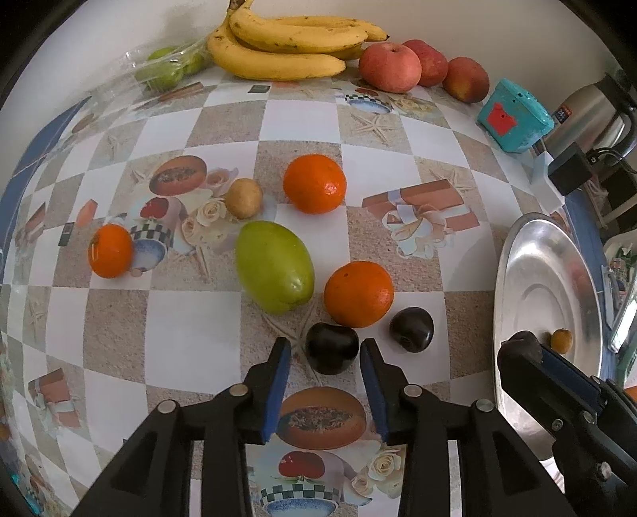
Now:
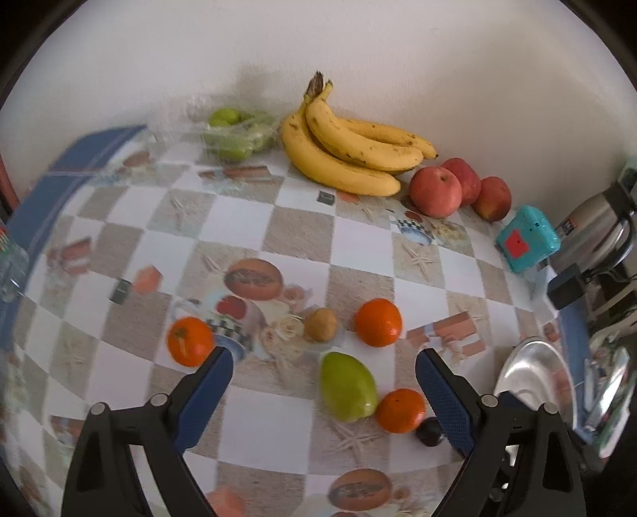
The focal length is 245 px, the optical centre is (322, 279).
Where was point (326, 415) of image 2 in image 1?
[258, 311]
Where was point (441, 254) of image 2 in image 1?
[404, 122]
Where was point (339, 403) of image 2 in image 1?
[252, 282]
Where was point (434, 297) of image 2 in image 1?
[398, 162]
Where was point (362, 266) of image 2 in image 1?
[298, 137]
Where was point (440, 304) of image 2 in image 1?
[408, 170]
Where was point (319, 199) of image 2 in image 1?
[251, 91]
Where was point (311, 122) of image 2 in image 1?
[234, 27]
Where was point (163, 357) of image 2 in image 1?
[95, 279]
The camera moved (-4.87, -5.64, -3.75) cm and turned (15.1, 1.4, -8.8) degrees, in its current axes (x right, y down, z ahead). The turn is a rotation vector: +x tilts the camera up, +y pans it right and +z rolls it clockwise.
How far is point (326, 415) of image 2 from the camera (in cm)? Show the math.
In image 1: (258, 311)
Lens distortion: too large to triangulate
Depth by eye: about 16.6 cm
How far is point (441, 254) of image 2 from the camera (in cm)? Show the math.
In image 1: (404, 122)
Lens distortion: too large to triangulate
Depth by eye: about 27.2 cm
